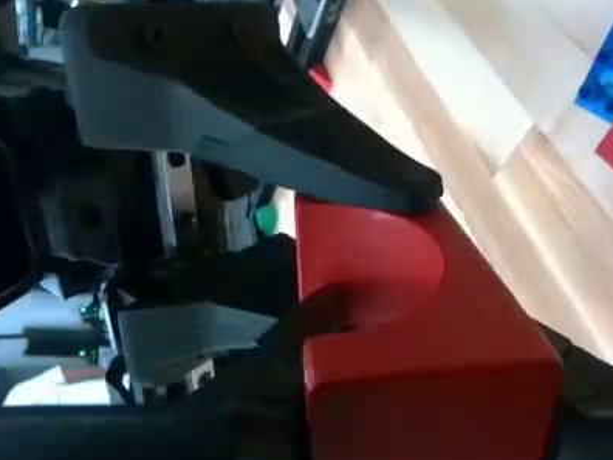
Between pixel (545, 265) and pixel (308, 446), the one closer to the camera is pixel (308, 446).
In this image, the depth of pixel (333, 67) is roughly 539 mm.
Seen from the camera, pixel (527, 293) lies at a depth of 275 mm.
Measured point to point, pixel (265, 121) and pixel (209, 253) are 65 mm apart.
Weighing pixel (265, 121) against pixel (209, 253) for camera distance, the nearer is pixel (265, 121).
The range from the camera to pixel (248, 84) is 123 mm.
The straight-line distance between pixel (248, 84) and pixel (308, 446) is 88 mm.
